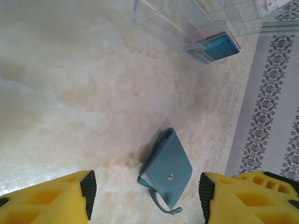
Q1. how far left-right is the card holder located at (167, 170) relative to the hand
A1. 0.027 meters to the right to line up with the card holder located at (167, 170).

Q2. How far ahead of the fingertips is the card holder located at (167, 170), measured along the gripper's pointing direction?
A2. Close to 0.117 meters.

